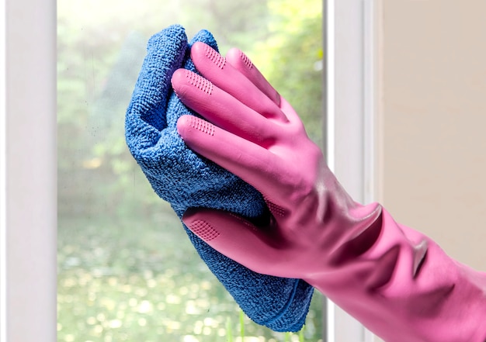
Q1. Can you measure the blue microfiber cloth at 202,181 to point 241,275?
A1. Just about 10.2 cm.

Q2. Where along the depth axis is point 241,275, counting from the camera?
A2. Roughly 67.6 cm from the viewpoint.

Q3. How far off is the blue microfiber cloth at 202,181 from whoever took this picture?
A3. 61.5 cm, roughly.

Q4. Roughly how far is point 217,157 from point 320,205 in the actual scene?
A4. Close to 10.2 cm.

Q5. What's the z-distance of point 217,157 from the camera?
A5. 61.2 cm.

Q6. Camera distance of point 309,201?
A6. Looks like 65.4 cm.

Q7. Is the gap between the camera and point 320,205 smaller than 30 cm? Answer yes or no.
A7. No

